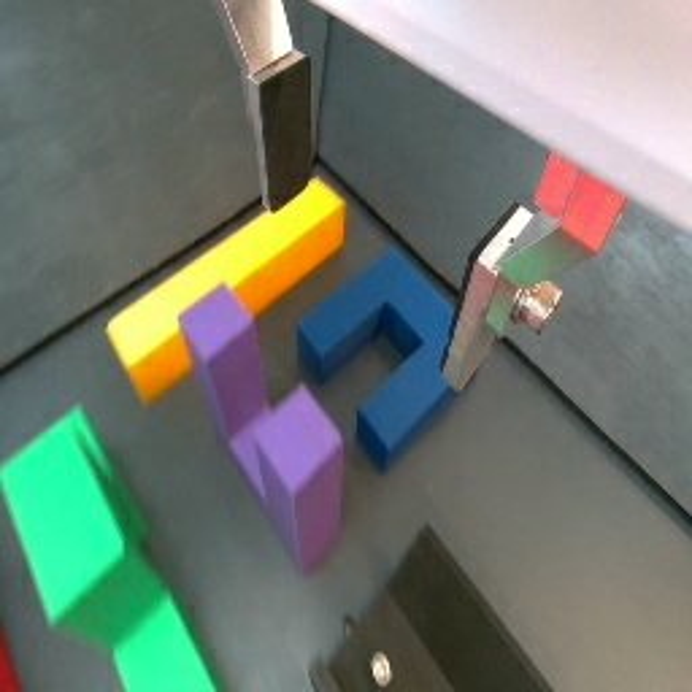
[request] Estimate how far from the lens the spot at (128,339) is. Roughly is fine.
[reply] 29 cm
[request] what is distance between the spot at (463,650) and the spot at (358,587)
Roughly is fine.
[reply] 7 cm
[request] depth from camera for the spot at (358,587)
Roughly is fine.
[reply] 26 cm
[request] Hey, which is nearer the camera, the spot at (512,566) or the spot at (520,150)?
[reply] The spot at (512,566)
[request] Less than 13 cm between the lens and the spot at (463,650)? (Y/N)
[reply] N
